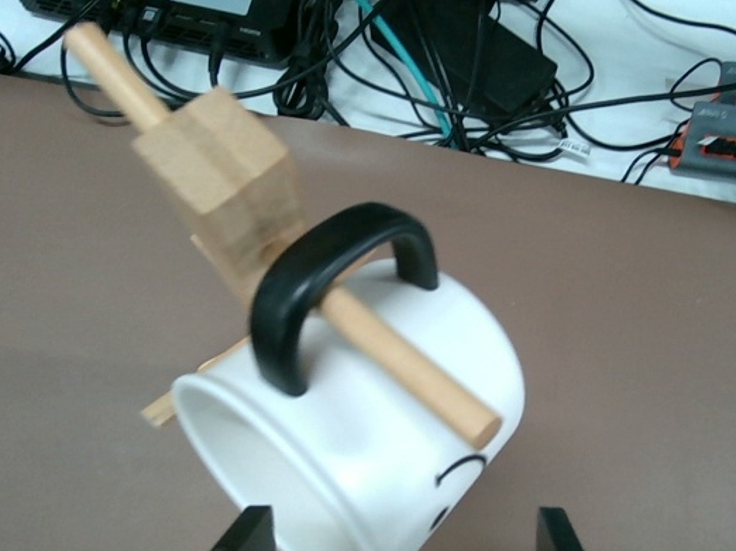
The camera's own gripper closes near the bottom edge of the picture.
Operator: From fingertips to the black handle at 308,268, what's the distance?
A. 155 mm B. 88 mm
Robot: B.
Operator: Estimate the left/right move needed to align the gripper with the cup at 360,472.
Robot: Left: 10 mm.
